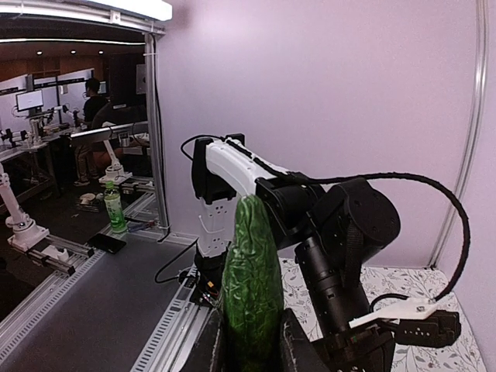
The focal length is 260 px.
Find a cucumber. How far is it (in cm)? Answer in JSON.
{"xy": [252, 282], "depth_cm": 8.0}
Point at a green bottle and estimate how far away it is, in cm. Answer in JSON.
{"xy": [112, 197], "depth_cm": 90.0}
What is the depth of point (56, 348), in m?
0.447
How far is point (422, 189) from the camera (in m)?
0.728
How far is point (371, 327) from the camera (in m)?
0.199
